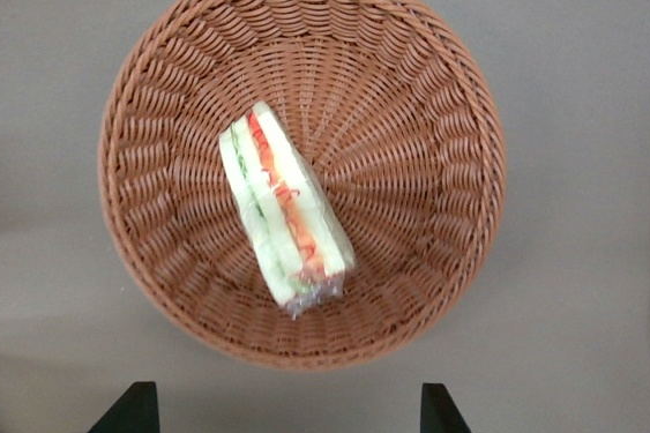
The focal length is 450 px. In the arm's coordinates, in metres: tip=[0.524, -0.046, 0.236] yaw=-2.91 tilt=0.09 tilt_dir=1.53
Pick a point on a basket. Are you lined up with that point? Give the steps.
Basket: at (381, 98)
Where the gripper would land: (309, 289)
Gap right in the picture ≈ 0.052 m
Gap up in the picture ≈ 0.114 m
Picture right, in the arm's axes = (cos(yaw), sin(yaw)) = (cos(-2.91), sin(-2.91)) = (-0.973, -0.230)
Picture up, in the arm's axes = (-sin(yaw), cos(yaw)) = (0.230, -0.973)
Move = gap right × picture right + gap up × picture up = 0.052 × (-0.973, -0.230) + 0.114 × (0.230, -0.973) = (-0.024, -0.123) m
Target = tip + move = (0.524, -0.046) + (-0.024, -0.123) = (0.500, -0.169) m
Distance to move = √((-0.024)² + (-0.123)²) = 0.125 m
Lined up (within 0.02 m)? 0.125 ≥ 0.02, so no
